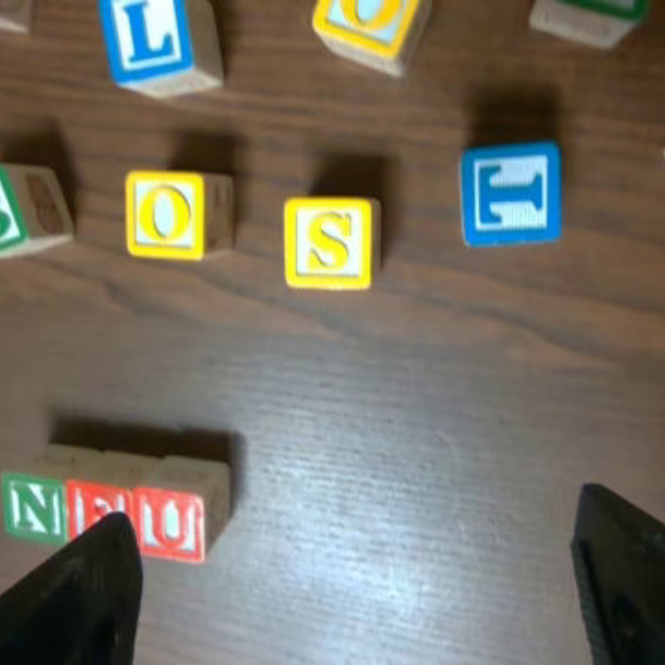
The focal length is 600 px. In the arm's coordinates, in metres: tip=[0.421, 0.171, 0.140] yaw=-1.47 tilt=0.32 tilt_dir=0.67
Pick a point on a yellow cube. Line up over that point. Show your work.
Yellow cube: at (333, 224)
Where the gripper would land: (405, 360)
Gap right in the image ≈ -0.024 m
Gap up in the image ≈ 0.053 m
Image right, in the arm's axes = (cos(yaw), sin(yaw)) = (cos(-1.47), sin(-1.47)) = (0.101, -0.995)
Image up, in the arm's axes = (-sin(yaw), cos(yaw)) = (0.995, 0.101)
Move = gap right * image right + gap up * image up = -0.024 * (0.101, -0.995) + 0.053 * (0.995, 0.101) = (0.050, 0.029) m
New position = tip + move = (0.421, 0.171) + (0.050, 0.029) = (0.471, 0.200) m
Distance to move = sqrt(0.050^2 + 0.029^2) = 0.058 m
Lined up to begin with (within 0.02 m)? 0.058 >= 0.02, so no
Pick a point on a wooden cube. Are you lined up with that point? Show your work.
Wooden cube: at (370, 30)
Where the gripper would land: (405, 360)
Gap right in the image ≈ -0.012 m
Gap up in the image ≈ 0.113 m
Image right, in the arm's axes = (cos(yaw), sin(yaw)) = (cos(-1.47), sin(-1.47)) = (0.101, -0.995)
Image up, in the arm's axes = (-sin(yaw), cos(yaw)) = (0.995, 0.101)
Move = gap right * image right + gap up * image up = -0.012 * (0.101, -0.995) + 0.113 * (0.995, 0.101) = (0.111, 0.023) m
New position = tip + move = (0.421, 0.171) + (0.111, 0.023) = (0.532, 0.194) m
Distance to move = sqrt(0.111^2 + 0.023^2) = 0.113 m
Lined up (within 0.02 m)? 0.113 >= 0.02, so no
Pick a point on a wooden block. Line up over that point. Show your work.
Wooden block: at (178, 202)
Where the gripper would land: (405, 360)
Gap right in the image ≈ -0.079 m
Gap up in the image ≈ 0.060 m
Image right, in the arm's axes = (cos(yaw), sin(yaw)) = (cos(-1.47), sin(-1.47)) = (0.101, -0.995)
Image up, in the arm's axes = (-sin(yaw), cos(yaw)) = (0.995, 0.101)
Move = gap right * image right + gap up * image up = -0.079 * (0.101, -0.995) + 0.060 * (0.995, 0.101) = (0.052, 0.085) m
New position = tip + move = (0.421, 0.171) + (0.052, 0.085) = (0.473, 0.256) m
Distance to move = sqrt(0.052^2 + 0.085^2) = 0.100 m
Lined up to begin with (within 0.02 m)? 0.100 >= 0.02, so no
